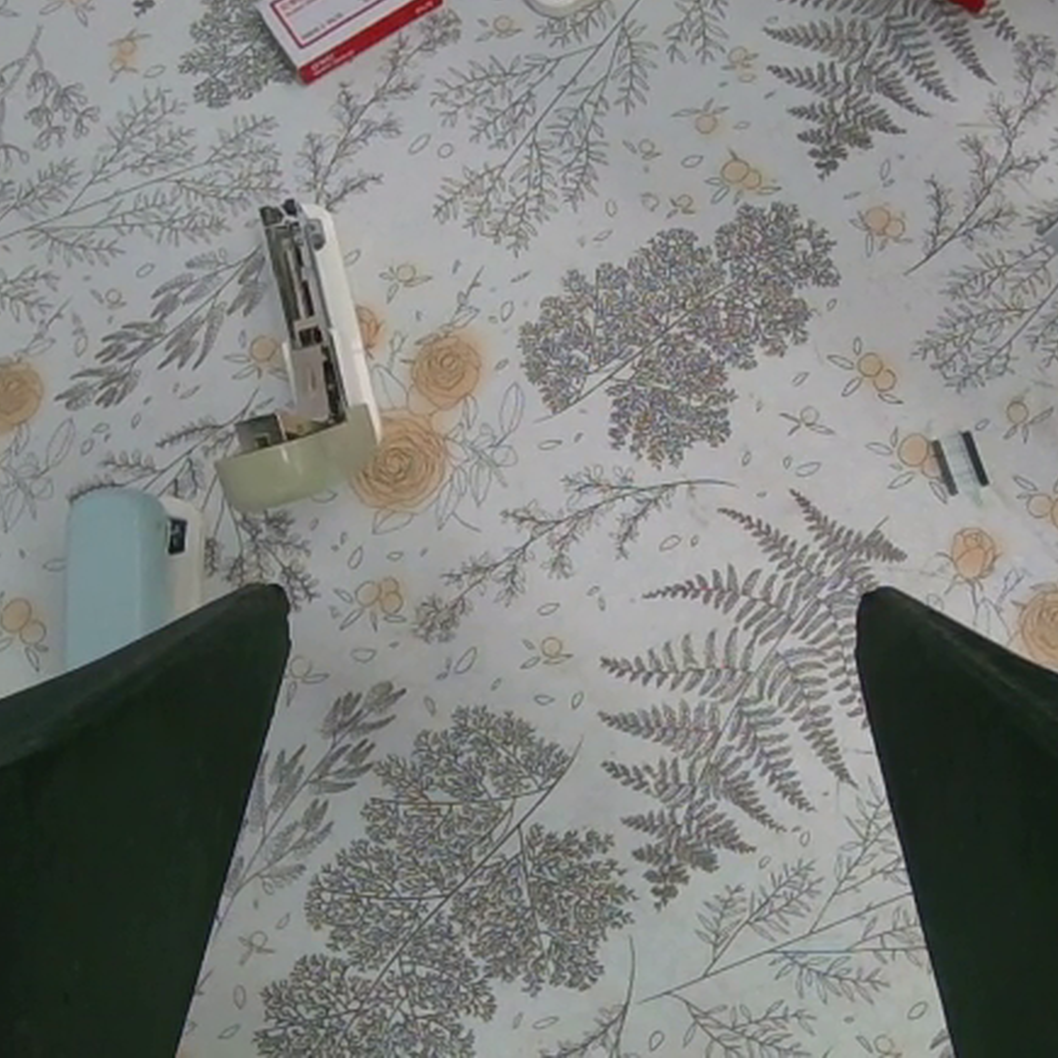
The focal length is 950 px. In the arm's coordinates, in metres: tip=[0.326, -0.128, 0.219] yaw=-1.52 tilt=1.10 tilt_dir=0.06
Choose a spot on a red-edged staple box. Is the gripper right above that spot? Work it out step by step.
Red-edged staple box: at (344, 6)
Going straight down, the gripper lands at: (589, 662)
Error right in the picture ~ -0.100 m
Error up in the picture ~ 0.264 m
Picture right, in the arm's axes = (cos(yaw), sin(yaw)) = (cos(-1.52), sin(-1.52)) = (0.051, -0.999)
Picture up, in the arm's axes = (-sin(yaw), cos(yaw)) = (0.999, 0.051)
Move = error right * picture right + error up * picture up = -0.100 * (0.051, -0.999) + 0.264 * (0.999, 0.051) = (0.259, 0.113) m
Goal = tip + move = (0.326, -0.128) + (0.259, 0.113) = (0.585, -0.015) m
Distance to move = sqrt(0.259**2 + 0.113**2) = 0.283 m
Lined up (within 0.02 m)? 0.283 >= 0.02, so no
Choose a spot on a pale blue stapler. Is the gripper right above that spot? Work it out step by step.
Pale blue stapler: at (132, 546)
Going straight down, the gripper lands at: (589, 662)
Error right in the picture ~ -0.151 m
Error up in the picture ~ 0.036 m
Picture right, in the arm's axes = (cos(yaw), sin(yaw)) = (cos(-1.52), sin(-1.52)) = (0.051, -0.999)
Picture up, in the arm's axes = (-sin(yaw), cos(yaw)) = (0.999, 0.051)
Move = error right * picture right + error up * picture up = -0.151 * (0.051, -0.999) + 0.036 * (0.999, 0.051) = (0.028, 0.153) m
Goal = tip + move = (0.326, -0.128) + (0.028, 0.153) = (0.354, 0.025) m
Distance to move = sqrt(0.028**2 + 0.153**2) = 0.156 m
Lined up (within 0.02 m)? 0.156 >= 0.02, so no
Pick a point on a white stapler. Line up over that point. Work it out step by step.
White stapler: at (300, 451)
Going straight down, the gripper lands at: (589, 662)
Error right in the picture ~ -0.076 m
Error up in the picture ~ 0.051 m
Picture right, in the arm's axes = (cos(yaw), sin(yaw)) = (cos(-1.52), sin(-1.52)) = (0.051, -0.999)
Picture up, in the arm's axes = (-sin(yaw), cos(yaw)) = (0.999, 0.051)
Move = error right * picture right + error up * picture up = -0.076 * (0.051, -0.999) + 0.051 * (0.999, 0.051) = (0.047, 0.079) m
Goal = tip + move = (0.326, -0.128) + (0.047, 0.079) = (0.373, -0.049) m
Distance to move = sqrt(0.047**2 + 0.079**2) = 0.092 m
Already lined up (within 0.02 m)? 0.092 >= 0.02, so no
